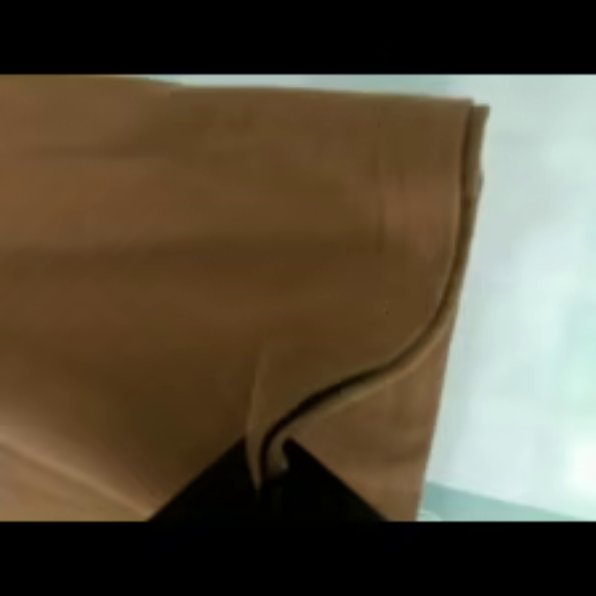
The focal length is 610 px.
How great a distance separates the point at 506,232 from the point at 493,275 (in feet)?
0.045

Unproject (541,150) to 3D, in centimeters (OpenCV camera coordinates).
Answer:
(7.5, -4.8, 16.3)

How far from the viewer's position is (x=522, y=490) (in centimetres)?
21.9

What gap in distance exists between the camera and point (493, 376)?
0.200 m

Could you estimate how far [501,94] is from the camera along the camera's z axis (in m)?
0.160

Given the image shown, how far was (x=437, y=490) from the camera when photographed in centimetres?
23.3

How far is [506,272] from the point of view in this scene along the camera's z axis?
182 millimetres

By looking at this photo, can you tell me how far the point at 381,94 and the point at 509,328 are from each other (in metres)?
0.081

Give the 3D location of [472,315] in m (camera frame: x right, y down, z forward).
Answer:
(0.067, -0.005, 0.193)

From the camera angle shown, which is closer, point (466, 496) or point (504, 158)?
point (504, 158)

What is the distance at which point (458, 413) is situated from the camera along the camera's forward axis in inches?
8.38

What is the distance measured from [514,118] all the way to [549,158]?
14 mm

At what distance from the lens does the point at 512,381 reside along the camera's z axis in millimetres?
199

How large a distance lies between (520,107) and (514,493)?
13.4cm

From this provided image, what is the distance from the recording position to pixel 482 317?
192 millimetres

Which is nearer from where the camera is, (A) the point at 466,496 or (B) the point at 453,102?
(B) the point at 453,102

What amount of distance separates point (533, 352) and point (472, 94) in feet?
0.265

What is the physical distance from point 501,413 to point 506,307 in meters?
0.041

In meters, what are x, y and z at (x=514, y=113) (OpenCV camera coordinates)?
(0.067, -0.057, 0.161)

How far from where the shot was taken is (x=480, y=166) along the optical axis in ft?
0.559
